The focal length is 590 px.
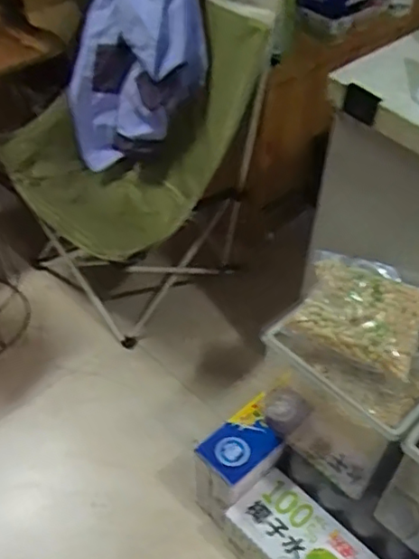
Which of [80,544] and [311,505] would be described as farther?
[80,544]

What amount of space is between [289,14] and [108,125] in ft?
2.015

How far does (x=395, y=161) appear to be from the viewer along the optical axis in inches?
39.77

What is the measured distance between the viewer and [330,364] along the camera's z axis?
102.2 cm

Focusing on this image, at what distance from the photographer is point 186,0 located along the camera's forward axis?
1611 mm

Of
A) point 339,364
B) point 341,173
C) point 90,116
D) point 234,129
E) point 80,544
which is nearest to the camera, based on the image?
point 339,364

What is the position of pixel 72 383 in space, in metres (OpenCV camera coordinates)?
(-0.397, 0.310, 1.775)

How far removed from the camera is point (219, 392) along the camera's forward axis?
5.762ft

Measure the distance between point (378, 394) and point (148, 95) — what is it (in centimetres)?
112.3

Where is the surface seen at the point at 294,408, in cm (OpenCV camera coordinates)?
(18.8, 28.4, 127.6)

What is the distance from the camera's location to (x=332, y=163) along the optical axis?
43.81 inches

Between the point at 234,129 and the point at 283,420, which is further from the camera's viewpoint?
the point at 234,129

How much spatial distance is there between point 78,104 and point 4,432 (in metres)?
0.951

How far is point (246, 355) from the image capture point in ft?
5.867

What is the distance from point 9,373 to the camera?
1870 mm

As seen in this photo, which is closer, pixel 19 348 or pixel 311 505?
pixel 311 505

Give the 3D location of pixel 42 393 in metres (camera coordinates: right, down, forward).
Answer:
(-0.476, 0.331, 1.751)

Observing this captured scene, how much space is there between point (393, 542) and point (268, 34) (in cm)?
120.5

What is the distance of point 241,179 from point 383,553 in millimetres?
1084

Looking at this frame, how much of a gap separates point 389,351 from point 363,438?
42.8 centimetres

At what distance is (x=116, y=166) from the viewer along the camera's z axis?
1943 mm

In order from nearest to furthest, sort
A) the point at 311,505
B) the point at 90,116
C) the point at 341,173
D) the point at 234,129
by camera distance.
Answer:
the point at 341,173 → the point at 311,505 → the point at 234,129 → the point at 90,116

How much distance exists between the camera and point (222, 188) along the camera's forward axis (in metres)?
1.789
